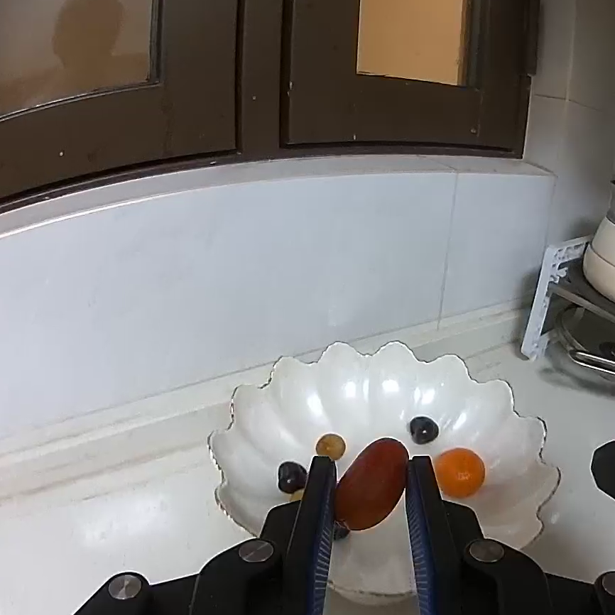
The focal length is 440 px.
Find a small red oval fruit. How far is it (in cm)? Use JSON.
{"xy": [373, 485], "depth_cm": 11.7}
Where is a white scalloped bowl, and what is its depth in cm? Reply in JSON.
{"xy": [365, 399], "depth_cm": 45.7}
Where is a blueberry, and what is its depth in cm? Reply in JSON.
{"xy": [290, 476], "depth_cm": 36.1}
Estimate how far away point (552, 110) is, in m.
0.493
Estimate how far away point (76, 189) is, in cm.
30.6
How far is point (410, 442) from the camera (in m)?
0.431
